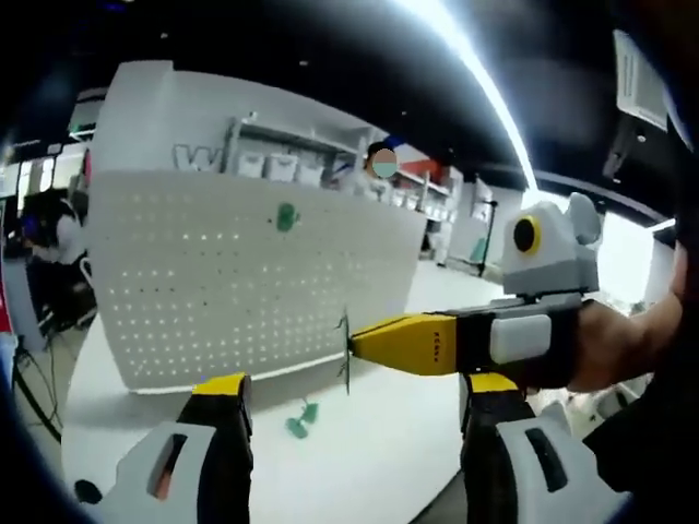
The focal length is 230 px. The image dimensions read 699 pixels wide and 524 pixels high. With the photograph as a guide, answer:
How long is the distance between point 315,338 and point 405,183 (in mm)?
3723

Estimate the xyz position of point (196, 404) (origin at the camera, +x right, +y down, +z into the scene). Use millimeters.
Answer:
(-63, 55, 65)

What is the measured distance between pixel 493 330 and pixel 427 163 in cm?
492.6

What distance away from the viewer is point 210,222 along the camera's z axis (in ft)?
0.912

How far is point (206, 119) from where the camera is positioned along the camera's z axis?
1858 millimetres

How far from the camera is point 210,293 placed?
306mm

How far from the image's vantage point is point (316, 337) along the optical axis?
47.6 cm

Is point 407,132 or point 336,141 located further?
point 407,132

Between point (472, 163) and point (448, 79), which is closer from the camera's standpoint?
point (448, 79)

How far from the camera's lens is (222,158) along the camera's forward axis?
2.157m

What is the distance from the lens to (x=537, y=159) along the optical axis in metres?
2.939

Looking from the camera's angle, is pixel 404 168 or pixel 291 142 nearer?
pixel 291 142

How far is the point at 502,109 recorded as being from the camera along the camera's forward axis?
173.8cm

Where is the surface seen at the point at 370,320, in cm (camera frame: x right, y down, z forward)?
(4.6, 13.5, 57.9)

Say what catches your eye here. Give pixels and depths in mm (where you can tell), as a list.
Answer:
- white pegboard mounting plate (251, 284): 349 mm
- table (382, 459): 275 mm
- thin green hook assembly (346, 352)

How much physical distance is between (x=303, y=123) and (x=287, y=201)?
2.928m

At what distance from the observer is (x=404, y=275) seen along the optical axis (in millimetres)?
619

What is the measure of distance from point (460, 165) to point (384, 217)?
16.409 ft
